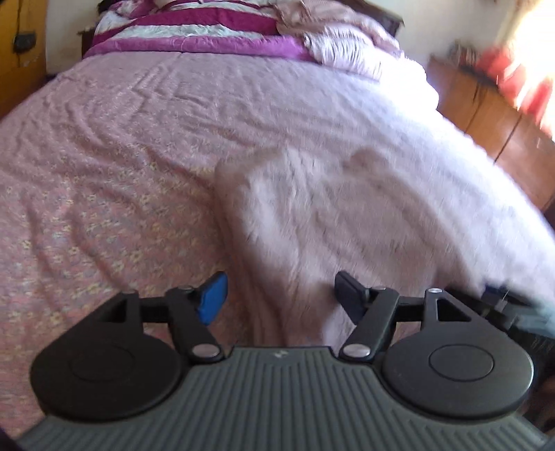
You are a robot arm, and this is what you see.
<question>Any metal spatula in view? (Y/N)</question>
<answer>N</answer>
